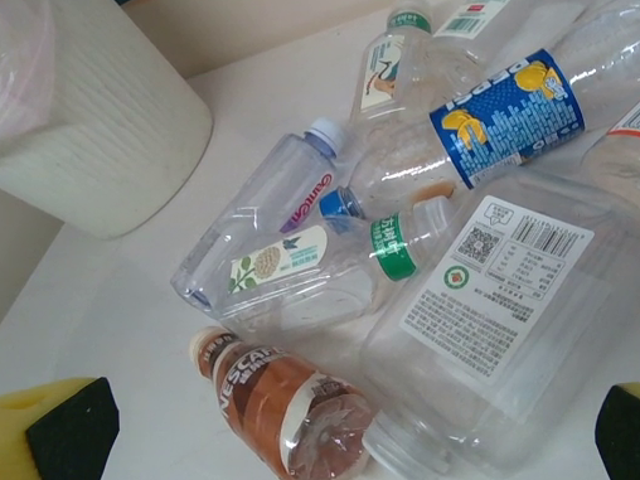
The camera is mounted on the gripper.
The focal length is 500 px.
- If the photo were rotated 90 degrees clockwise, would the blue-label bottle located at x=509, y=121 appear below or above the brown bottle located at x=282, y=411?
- Below.
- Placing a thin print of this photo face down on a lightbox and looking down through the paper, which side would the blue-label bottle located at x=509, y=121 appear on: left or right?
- Left.
